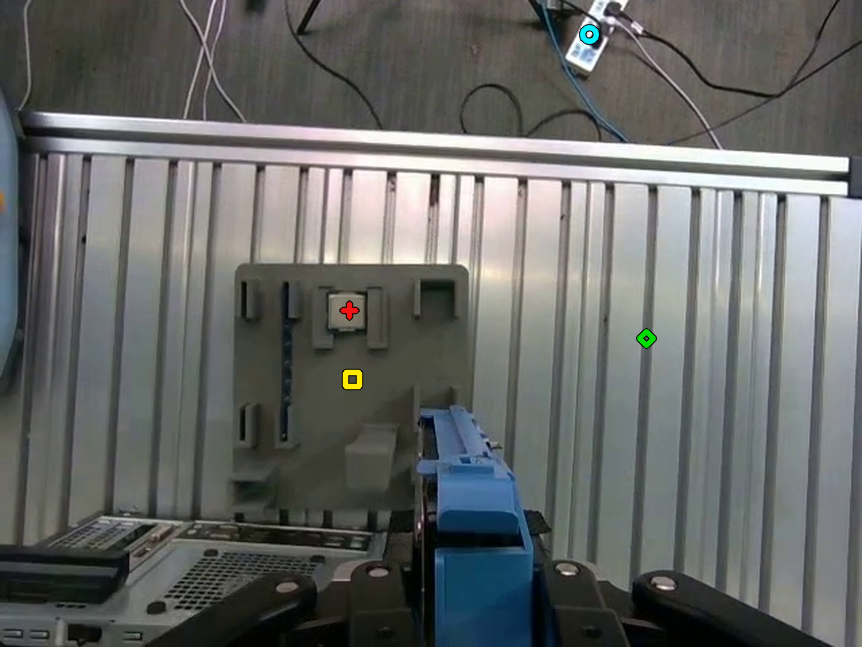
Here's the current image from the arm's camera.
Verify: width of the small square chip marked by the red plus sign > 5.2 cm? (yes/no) No
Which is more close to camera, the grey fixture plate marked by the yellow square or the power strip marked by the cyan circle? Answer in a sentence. The grey fixture plate is nearer.
